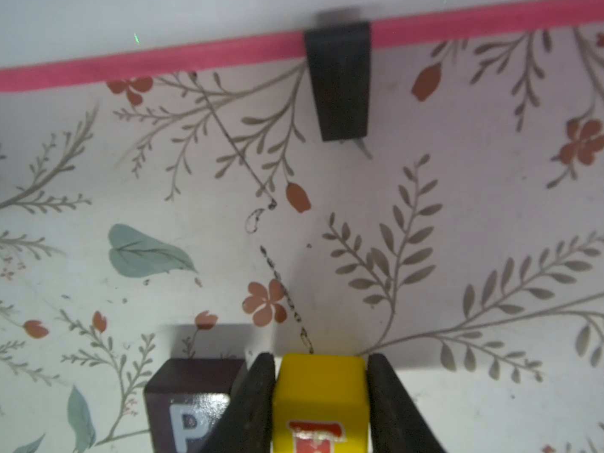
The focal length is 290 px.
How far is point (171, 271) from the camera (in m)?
0.102
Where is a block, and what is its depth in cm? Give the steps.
Location: (320, 392)
Opposite edges: (273, 411), (369, 411)
Apparent span = 369 - 273 = 96 px
Real span: about 2.8 cm
Distance from the camera = focal length * real span / apparent span = 290 * 2.8 / 96 = 8.5 cm
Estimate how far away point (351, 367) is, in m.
0.094
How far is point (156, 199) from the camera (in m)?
0.098
